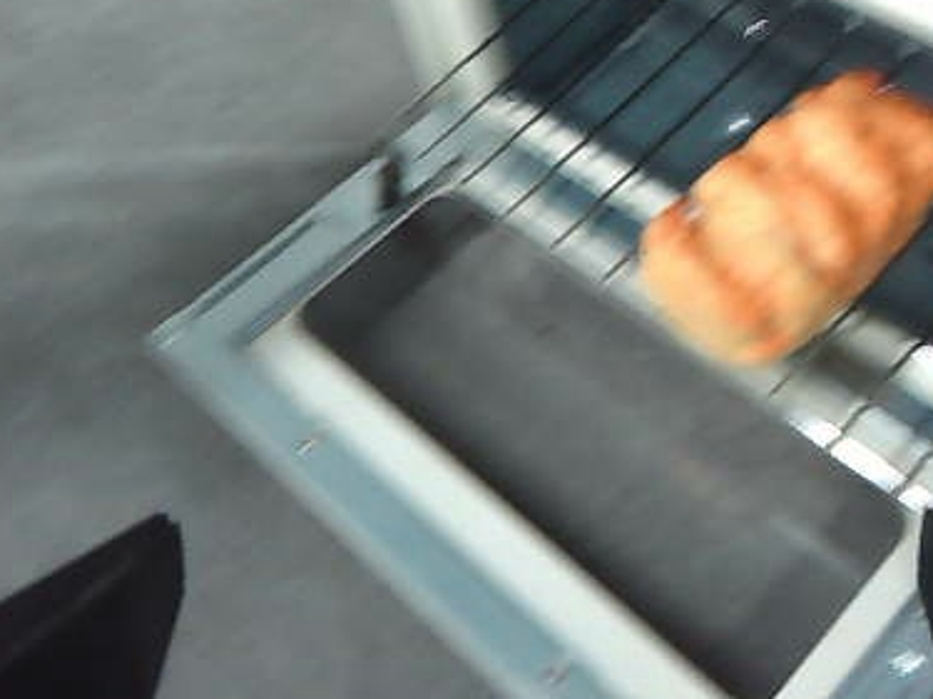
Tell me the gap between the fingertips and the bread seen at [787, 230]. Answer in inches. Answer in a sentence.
The bread seen at [787, 230] sits 8.4 in from the gripper's fingertips.
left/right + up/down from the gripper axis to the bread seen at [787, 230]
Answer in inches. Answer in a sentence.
The in-plane displacement from the gripper axis to the bread seen at [787, 230] amounts to 2.6 in to the right and 1.2 in down.
